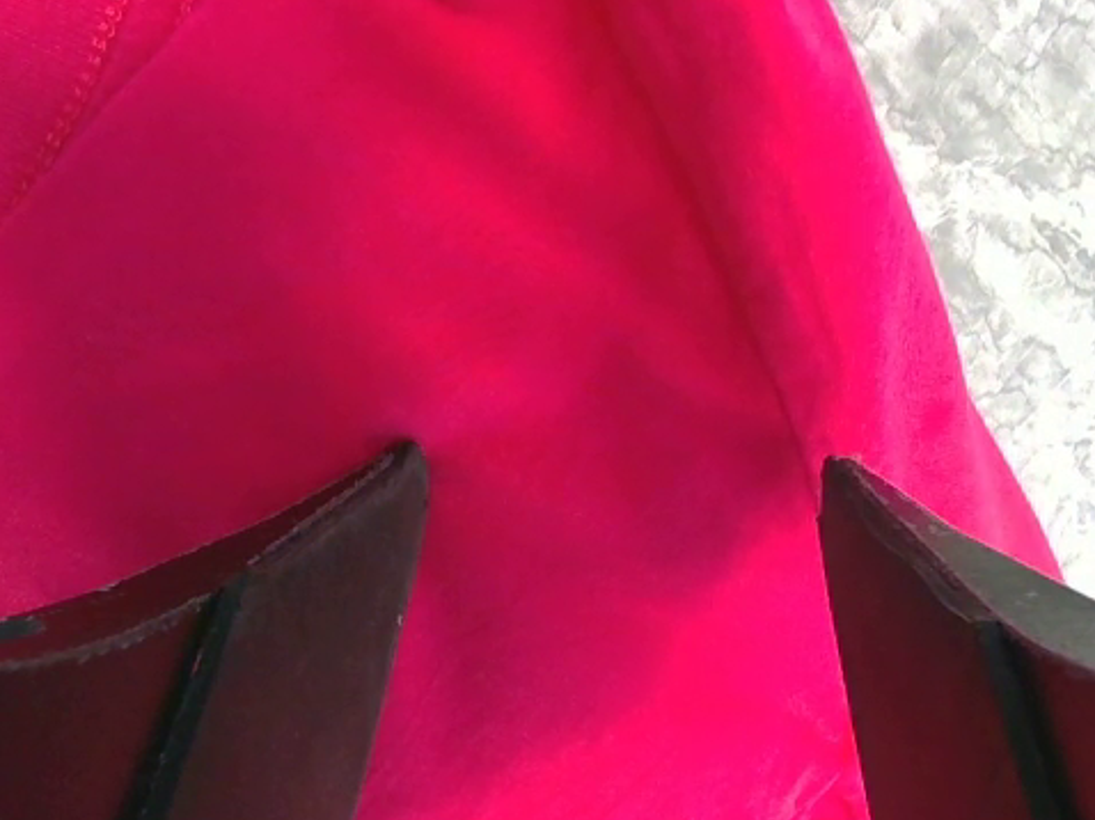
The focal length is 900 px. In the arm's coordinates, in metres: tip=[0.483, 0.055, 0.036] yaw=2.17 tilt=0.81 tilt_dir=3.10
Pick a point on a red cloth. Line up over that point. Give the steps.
Red cloth: at (351, 129)
Spot straight below the gripper: (585, 451)
Gap right in the picture ≈ -0.035 m
Gap up in the picture ≈ 0.054 m
Picture right, in the arm's axes = (cos(yaw), sin(yaw)) = (cos(2.17), sin(2.17)) = (-0.564, 0.826)
Picture up, in the arm's axes = (-sin(yaw), cos(yaw)) = (-0.826, -0.564)
Move = gap right · picture right + gap up · picture up = -0.035 · (-0.564, 0.826) + 0.054 · (-0.826, -0.564) = (-0.025, -0.059) m
Goal = tip + move = (0.483, 0.055) + (-0.025, -0.059) = (0.458, -0.004) m
Distance to move = √((-0.025)² + (-0.059)²) = 0.064 m
Lined up before moving (within 0.02 m)? 0.064 ≥ 0.02, so no
